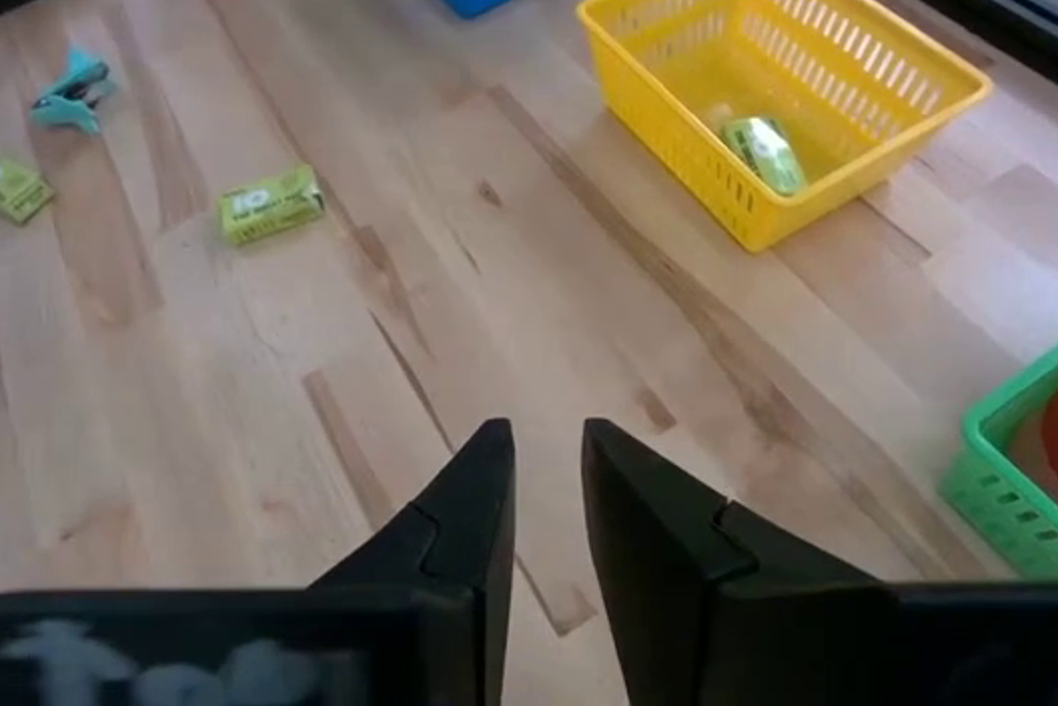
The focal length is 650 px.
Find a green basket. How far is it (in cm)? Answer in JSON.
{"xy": [1008, 508], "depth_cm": 20.9}
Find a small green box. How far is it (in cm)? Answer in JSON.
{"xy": [277, 203], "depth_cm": 33.8}
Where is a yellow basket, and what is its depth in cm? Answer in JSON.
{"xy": [798, 55], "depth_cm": 33.7}
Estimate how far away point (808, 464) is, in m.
0.258
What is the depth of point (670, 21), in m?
0.344
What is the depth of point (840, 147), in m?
0.329
